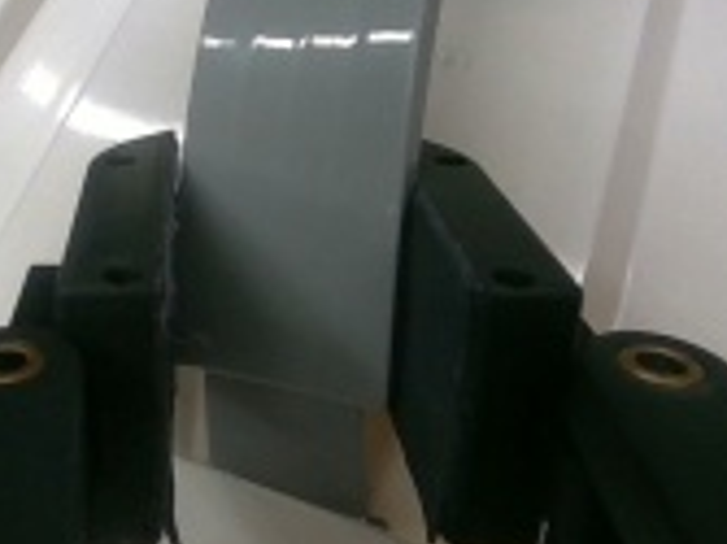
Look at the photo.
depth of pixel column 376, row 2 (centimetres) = 8.0
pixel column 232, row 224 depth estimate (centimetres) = 8.4
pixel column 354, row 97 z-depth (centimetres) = 8.0
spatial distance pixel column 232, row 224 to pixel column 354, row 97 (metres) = 0.016
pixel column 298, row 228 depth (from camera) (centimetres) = 8.2
